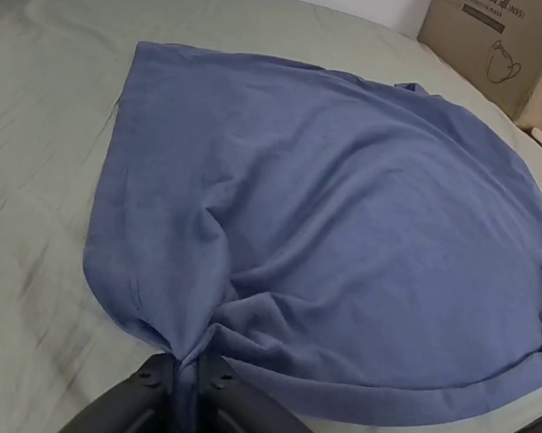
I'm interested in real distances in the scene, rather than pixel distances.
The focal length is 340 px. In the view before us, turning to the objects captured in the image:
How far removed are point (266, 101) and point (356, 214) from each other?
0.174m

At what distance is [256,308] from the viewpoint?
0.580ft

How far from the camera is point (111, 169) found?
0.235 metres

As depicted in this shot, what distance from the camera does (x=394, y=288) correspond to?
23.5 cm

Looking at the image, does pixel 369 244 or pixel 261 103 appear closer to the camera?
pixel 369 244

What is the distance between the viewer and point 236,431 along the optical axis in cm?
6.9

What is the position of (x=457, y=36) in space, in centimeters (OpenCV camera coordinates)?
(69.2, -60.5, 97.9)

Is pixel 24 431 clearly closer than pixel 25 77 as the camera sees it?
Yes

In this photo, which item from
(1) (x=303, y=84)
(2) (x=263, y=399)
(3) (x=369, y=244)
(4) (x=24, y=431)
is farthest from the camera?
(1) (x=303, y=84)

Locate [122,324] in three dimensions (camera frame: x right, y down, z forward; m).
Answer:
(-0.076, 0.058, 0.157)

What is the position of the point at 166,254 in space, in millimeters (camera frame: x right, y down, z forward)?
(-60, 22, 187)

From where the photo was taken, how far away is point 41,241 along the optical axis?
17.8cm

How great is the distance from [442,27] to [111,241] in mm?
1348

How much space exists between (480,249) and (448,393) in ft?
0.558

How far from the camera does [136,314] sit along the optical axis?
15.6 cm

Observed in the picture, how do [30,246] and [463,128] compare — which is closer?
[30,246]

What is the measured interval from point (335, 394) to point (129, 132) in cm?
25.7

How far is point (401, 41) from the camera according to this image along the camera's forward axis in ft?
3.183

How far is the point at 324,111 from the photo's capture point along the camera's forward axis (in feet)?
1.280

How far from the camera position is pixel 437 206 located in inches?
12.76

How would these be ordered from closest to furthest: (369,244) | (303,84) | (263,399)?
(263,399) → (369,244) → (303,84)

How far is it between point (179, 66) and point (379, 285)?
334 millimetres

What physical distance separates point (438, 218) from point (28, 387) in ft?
1.147
